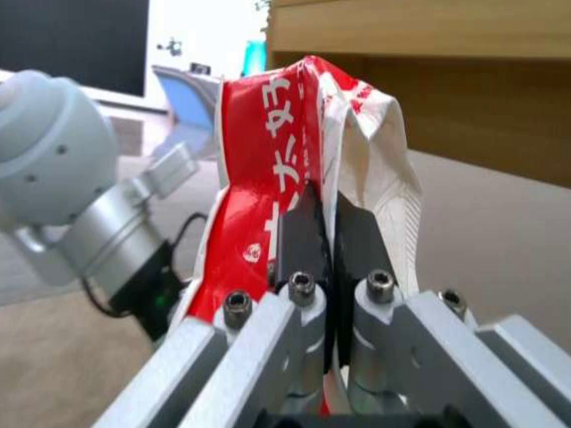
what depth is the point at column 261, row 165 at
Approx. 16.3 centimeters
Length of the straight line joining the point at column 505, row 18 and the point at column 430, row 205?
Approx. 88.6 centimeters
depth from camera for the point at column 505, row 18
Approx. 39.4 centimeters
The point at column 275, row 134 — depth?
Approx. 15.8 centimeters
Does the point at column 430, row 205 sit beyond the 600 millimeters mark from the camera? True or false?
True
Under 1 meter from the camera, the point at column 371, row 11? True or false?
True
